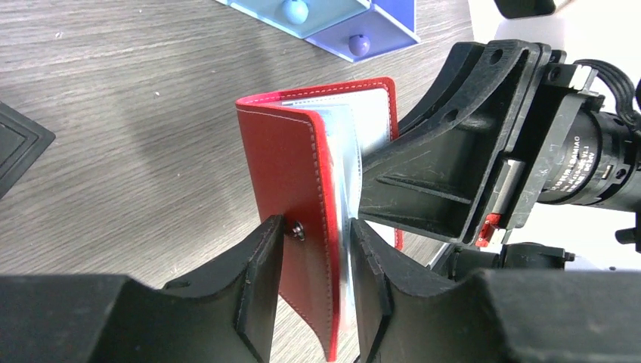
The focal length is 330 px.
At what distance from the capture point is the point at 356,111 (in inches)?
6.16

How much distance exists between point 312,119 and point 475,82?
0.294 feet

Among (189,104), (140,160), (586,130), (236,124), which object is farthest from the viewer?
(236,124)

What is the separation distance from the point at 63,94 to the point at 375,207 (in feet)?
0.582

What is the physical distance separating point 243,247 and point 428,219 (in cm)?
11.5

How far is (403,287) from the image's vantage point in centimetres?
6.7

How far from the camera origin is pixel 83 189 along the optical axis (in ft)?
0.585

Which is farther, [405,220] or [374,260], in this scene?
[405,220]

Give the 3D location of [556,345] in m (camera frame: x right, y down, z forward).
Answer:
(0.022, 0.015, 0.030)

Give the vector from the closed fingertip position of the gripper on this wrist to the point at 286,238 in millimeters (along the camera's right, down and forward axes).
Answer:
(-12, 8, 1)

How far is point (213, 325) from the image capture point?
0.053 metres

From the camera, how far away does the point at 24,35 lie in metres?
0.162

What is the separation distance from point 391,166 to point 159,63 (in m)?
0.160

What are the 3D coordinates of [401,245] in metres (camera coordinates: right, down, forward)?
(0.047, 0.037, 0.191)

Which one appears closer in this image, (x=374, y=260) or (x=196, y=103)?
(x=374, y=260)

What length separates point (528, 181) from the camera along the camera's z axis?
154mm

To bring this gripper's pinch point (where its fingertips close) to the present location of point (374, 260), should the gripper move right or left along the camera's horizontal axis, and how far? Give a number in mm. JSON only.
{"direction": "right", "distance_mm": 18}

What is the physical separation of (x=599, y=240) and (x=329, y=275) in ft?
2.392

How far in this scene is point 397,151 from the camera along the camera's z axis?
0.536 ft

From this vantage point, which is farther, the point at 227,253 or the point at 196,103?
the point at 196,103

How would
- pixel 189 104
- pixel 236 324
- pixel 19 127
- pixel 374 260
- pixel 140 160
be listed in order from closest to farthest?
pixel 236 324 → pixel 374 260 → pixel 19 127 → pixel 140 160 → pixel 189 104

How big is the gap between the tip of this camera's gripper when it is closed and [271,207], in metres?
0.021

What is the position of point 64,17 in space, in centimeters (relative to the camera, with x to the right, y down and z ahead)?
(-13.7, -8.8, 17.3)

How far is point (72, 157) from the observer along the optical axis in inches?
6.90

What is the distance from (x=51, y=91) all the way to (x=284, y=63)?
165mm

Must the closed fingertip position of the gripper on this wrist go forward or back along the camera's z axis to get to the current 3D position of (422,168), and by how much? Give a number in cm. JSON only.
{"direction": "forward", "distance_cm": 2.2}

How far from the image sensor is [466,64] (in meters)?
0.170
